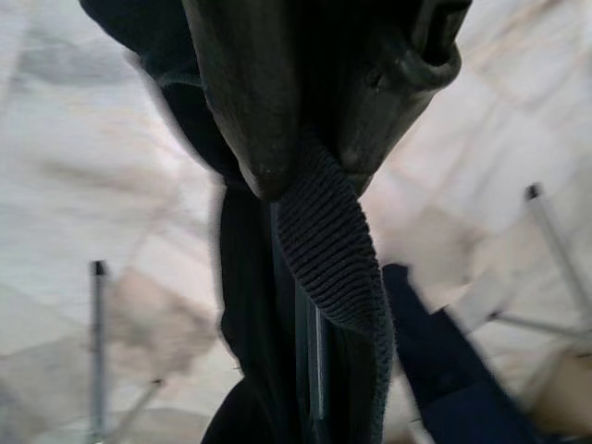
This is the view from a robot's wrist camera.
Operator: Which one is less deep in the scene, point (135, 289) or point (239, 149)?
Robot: point (239, 149)
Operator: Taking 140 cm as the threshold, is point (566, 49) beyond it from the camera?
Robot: Nope.
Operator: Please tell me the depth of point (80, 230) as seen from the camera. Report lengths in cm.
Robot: 80.4
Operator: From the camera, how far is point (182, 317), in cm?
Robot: 97.4
